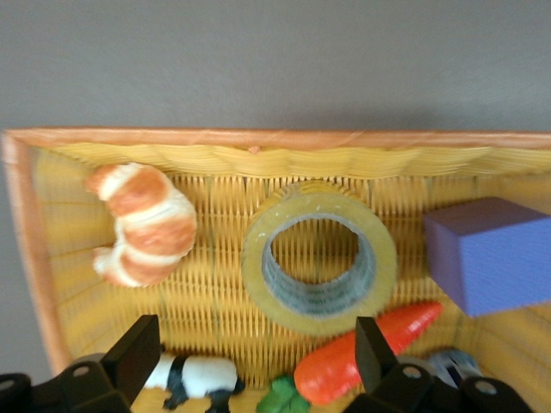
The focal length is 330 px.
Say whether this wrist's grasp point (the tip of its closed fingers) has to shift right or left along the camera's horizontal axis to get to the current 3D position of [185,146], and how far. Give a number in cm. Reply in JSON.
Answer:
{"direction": "left", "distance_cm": 4.9}

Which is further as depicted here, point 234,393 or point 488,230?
point 234,393

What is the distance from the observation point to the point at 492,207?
248 millimetres

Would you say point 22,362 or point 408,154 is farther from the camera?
point 22,362

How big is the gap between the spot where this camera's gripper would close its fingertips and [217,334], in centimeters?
16.3

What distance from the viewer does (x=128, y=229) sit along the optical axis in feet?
0.782

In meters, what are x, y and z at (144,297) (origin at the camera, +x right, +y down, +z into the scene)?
(-0.122, 0.079, 0.302)

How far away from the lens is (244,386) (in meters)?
0.317

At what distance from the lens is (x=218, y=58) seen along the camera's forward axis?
0.254m

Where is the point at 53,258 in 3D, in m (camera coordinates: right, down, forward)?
(-0.166, 0.036, 0.244)

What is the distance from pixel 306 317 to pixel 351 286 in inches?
1.91

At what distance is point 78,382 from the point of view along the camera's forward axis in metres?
0.099

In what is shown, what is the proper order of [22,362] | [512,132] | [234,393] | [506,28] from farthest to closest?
[22,362]
[234,393]
[506,28]
[512,132]

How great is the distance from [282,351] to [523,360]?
0.203 m

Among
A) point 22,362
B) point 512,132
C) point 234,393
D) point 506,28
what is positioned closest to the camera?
point 512,132

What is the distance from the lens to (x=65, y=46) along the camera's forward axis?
255 millimetres

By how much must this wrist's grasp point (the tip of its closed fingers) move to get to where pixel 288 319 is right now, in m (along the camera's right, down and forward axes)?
(0.018, 0.020, 0.085)

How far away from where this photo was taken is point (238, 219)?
0.282m

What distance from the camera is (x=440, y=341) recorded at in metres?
0.304

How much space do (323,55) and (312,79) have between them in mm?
19

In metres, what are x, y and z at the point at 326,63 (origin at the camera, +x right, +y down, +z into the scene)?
(0.037, -0.112, 0.253)

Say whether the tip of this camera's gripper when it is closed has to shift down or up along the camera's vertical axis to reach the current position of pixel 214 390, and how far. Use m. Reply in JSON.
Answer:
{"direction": "down", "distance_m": 0.095}

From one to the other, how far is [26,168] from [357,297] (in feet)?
0.819

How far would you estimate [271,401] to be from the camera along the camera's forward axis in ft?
0.970

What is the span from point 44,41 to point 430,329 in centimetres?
40.0

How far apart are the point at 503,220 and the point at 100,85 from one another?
31.4cm

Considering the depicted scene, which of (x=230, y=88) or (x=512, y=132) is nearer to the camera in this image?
(x=512, y=132)
